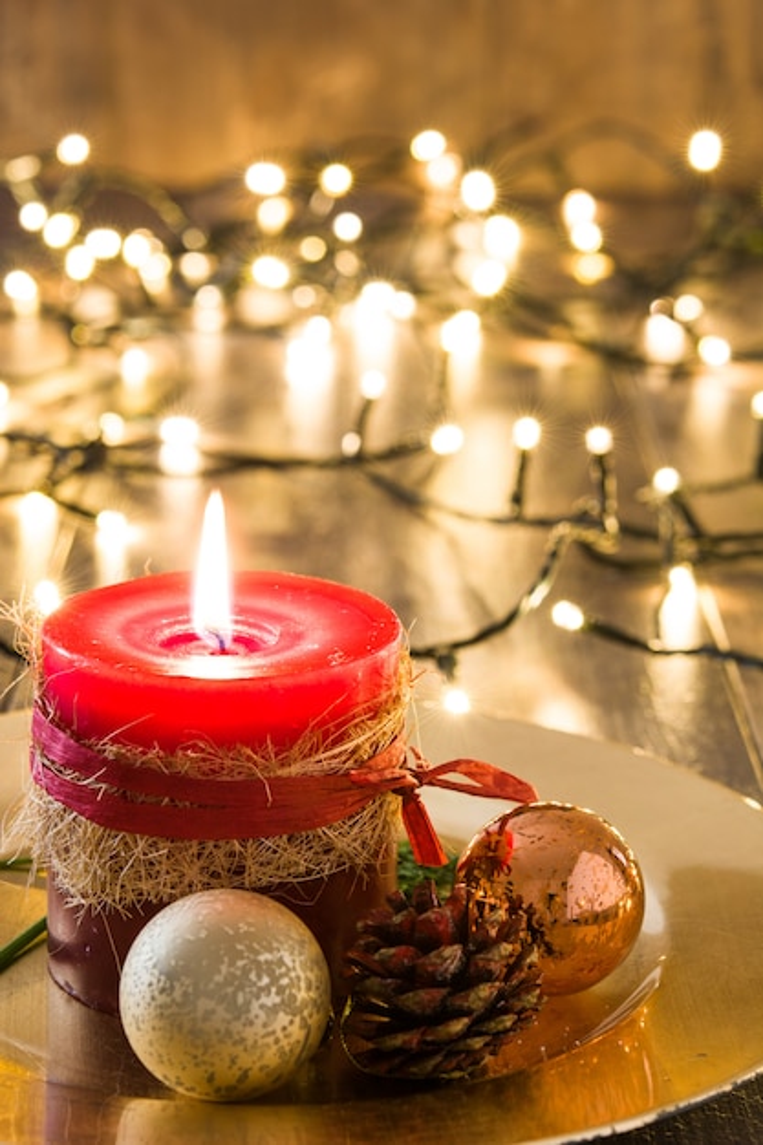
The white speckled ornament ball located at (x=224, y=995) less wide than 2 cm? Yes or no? no
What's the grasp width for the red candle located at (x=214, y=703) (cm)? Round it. 8 cm
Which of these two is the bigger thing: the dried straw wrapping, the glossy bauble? the dried straw wrapping
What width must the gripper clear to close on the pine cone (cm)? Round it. 3 cm
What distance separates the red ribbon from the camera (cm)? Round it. 50 cm
